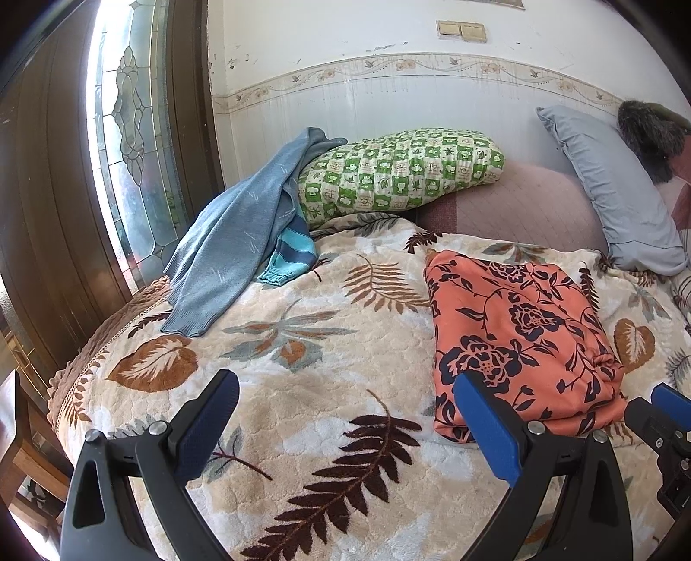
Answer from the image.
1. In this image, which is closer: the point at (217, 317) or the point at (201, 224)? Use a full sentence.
Looking at the point at (217, 317) and the point at (201, 224), what sits nearer the lens is the point at (217, 317).
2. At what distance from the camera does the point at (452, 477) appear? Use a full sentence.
The estimated depth of the point at (452, 477) from the camera is 15.8 cm.
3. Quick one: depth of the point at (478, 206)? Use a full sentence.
From the viewpoint of this photo, the point at (478, 206) is 55.1 cm away.
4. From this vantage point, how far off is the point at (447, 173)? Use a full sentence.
The point at (447, 173) has a depth from the camera of 49.8 cm.
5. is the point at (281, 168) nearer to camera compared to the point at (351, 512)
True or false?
False
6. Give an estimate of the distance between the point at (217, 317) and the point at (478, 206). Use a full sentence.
A string stretched from the point at (217, 317) to the point at (478, 206) would measure 60.1 cm.
